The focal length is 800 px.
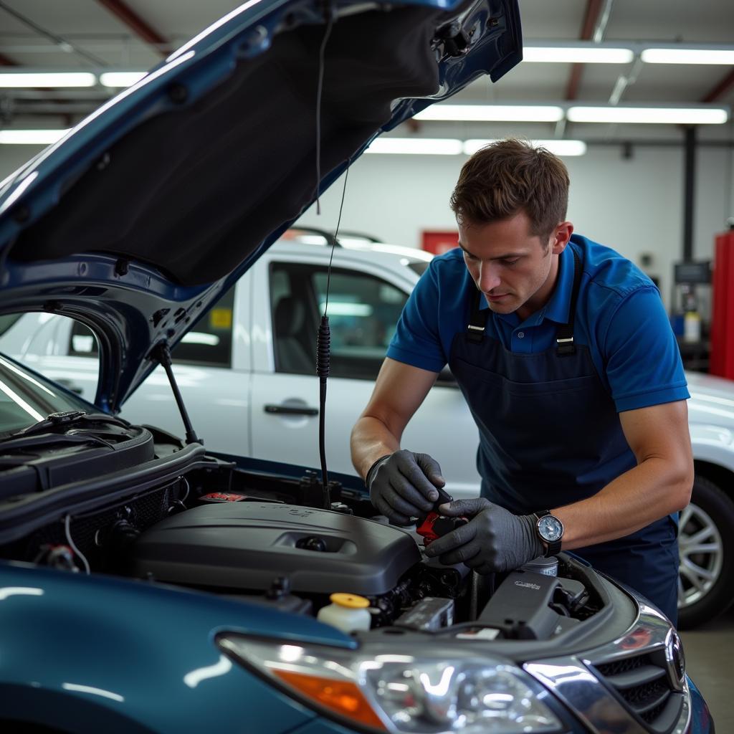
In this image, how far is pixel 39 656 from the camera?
1.04 metres

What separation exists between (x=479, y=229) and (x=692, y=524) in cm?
224

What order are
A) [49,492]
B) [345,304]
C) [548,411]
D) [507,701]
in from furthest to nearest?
[345,304] → [548,411] → [49,492] → [507,701]

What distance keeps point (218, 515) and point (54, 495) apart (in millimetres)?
329

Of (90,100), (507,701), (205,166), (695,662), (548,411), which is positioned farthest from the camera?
(90,100)

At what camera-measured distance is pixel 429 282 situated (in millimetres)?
2039

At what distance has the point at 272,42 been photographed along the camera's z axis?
1.29 metres

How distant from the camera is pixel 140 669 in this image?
1.01 meters

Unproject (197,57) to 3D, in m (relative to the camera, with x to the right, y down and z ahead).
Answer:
(-0.24, -0.44, 1.14)

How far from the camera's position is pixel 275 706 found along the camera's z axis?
99 cm

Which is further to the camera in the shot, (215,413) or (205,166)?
(215,413)

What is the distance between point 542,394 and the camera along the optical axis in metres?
1.81

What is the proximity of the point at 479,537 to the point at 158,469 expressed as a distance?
62cm

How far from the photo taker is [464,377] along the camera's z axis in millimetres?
1986

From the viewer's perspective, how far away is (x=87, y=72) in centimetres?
696

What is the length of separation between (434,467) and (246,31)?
2.92 ft

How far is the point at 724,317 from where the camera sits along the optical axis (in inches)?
289

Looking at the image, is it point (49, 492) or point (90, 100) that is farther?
point (90, 100)

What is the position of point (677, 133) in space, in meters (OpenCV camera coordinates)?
(4.61, -3.46, 11.86)

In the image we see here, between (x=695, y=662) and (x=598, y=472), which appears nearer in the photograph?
(x=598, y=472)

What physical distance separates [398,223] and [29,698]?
11.4m

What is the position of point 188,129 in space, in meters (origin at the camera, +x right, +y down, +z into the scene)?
(-0.30, -0.40, 1.34)

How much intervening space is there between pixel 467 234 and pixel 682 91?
10.3 m
